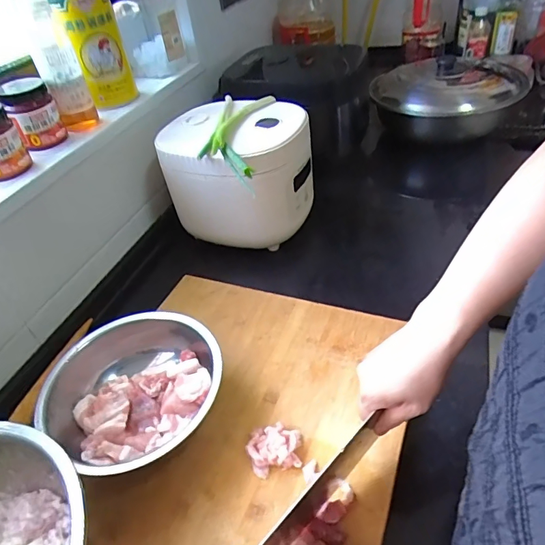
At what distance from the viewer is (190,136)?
26.09 inches

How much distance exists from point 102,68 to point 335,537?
731 mm

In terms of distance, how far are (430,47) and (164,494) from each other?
1.172 meters

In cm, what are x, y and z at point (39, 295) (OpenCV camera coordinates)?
(-33.3, 3.3, 60.7)

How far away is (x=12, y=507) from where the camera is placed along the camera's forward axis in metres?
0.415

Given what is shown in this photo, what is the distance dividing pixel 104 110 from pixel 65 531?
0.598m

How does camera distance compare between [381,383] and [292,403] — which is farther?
[292,403]

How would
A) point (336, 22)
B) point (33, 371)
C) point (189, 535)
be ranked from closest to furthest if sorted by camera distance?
1. point (189, 535)
2. point (33, 371)
3. point (336, 22)

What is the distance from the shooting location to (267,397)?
513mm

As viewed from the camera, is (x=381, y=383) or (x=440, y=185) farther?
(x=440, y=185)

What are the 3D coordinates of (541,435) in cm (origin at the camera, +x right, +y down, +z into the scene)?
(11.4, 6.9, 18.1)

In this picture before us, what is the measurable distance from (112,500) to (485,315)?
0.410 m

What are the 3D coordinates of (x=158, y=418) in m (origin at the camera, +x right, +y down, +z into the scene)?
(-0.132, 0.168, 0.489)

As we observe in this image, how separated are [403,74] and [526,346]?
0.918 meters

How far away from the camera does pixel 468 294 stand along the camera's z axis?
1.143 feet

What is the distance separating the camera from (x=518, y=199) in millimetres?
357

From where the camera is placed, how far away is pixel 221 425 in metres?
0.489

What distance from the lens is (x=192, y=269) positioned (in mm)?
847

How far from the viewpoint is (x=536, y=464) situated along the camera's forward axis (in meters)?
0.177

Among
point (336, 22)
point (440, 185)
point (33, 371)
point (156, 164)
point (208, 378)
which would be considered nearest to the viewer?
point (208, 378)

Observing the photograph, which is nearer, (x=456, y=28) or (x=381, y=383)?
(x=381, y=383)

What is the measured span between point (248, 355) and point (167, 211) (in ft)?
1.187

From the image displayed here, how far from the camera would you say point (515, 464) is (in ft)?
0.645
